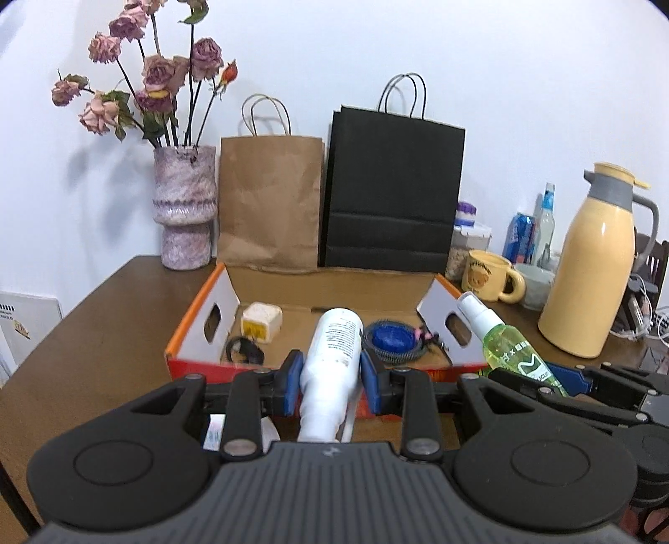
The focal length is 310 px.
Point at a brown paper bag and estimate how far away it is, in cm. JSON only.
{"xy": [268, 176], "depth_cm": 57.3}
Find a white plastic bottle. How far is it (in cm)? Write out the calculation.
Position in the image: (330, 370)
Edges: (303, 369), (355, 385)
Span in the image = sqrt((355 - 303)**2 + (385 - 369)**2) = 54 px
Physical span ~ 2.2 cm
Depth = focal length * physical span / span in the image = 310 * 2.2 / 54 = 12.6 cm
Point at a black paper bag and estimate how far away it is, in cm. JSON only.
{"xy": [393, 168], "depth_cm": 54.5}
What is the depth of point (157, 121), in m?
0.452
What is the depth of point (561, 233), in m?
0.765
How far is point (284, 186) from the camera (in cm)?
57.9
